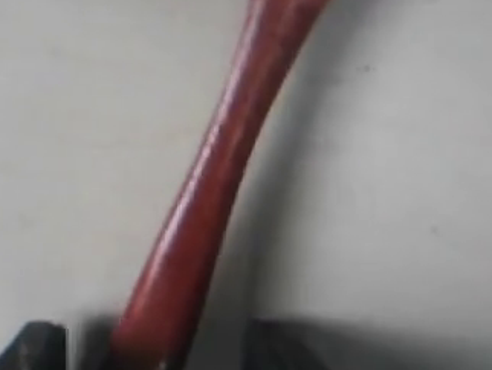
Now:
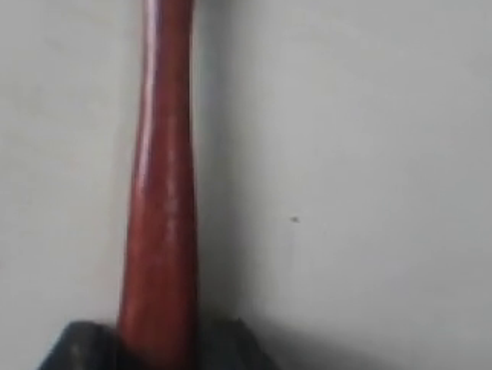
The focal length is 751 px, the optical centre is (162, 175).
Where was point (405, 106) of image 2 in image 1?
out of view
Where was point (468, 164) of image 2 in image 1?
out of view
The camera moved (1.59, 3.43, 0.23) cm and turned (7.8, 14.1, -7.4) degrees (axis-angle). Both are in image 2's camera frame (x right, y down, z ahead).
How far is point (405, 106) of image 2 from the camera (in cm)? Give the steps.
Same point in image 1: out of view, so can't triangulate
Depth ≈ 12.9 cm
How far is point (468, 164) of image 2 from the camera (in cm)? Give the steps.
Same point in image 1: out of view, so can't triangulate
Depth ≈ 13.2 cm
